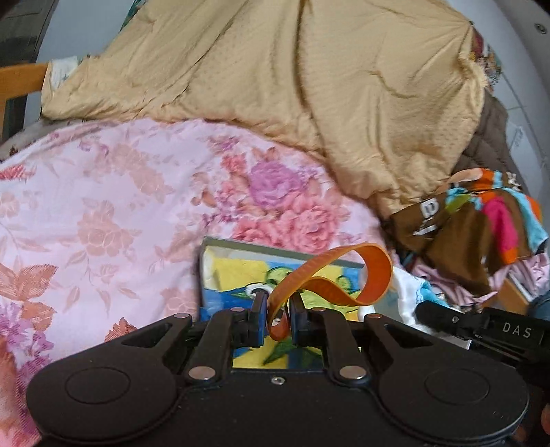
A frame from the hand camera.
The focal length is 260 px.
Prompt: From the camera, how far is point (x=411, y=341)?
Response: 0.076 m

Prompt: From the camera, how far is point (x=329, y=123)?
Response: 0.617 m

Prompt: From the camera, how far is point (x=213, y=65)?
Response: 0.511 m

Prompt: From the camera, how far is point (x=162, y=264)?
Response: 0.270 m

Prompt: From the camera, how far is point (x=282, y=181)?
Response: 0.534 m

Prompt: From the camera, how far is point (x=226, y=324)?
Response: 0.088 m

